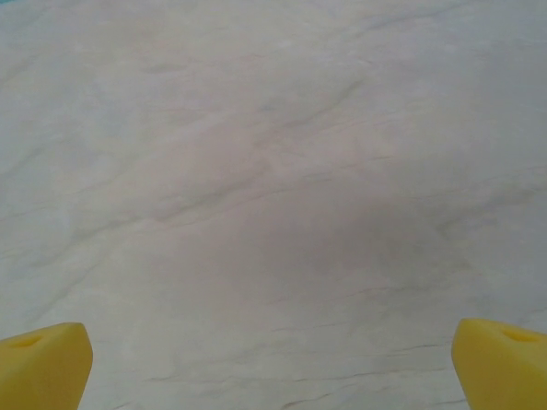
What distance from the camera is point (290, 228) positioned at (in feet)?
0.76

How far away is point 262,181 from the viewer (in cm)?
25.2

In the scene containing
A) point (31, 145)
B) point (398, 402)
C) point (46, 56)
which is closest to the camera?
point (398, 402)

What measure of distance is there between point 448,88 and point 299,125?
0.11 meters

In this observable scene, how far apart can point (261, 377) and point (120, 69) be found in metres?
0.30

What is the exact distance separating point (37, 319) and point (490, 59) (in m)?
0.36

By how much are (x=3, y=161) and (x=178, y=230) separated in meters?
0.20

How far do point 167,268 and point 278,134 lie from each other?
0.405 feet

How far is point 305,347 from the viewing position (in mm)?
201

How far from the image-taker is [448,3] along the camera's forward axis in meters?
0.29

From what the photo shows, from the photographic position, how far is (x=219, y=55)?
31.8 cm

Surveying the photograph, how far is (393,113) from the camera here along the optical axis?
0.831ft

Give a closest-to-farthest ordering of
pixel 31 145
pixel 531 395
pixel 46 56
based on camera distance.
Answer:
pixel 531 395 → pixel 31 145 → pixel 46 56

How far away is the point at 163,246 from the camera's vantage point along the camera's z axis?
24.7 centimetres

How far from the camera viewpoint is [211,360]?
8.19 inches

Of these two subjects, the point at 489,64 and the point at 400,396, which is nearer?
the point at 400,396

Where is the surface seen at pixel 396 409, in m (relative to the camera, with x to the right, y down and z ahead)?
(0.061, 0.101, 0.180)

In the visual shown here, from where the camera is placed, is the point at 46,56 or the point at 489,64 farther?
the point at 46,56

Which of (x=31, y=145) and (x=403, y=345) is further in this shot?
(x=31, y=145)

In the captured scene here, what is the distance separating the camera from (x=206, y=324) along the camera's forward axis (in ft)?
0.71

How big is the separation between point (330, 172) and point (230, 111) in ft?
0.33

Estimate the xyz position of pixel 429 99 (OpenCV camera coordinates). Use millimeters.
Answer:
(108, -73, 252)

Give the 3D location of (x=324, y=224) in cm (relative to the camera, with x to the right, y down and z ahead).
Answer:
(3.2, 1.2, 22.9)
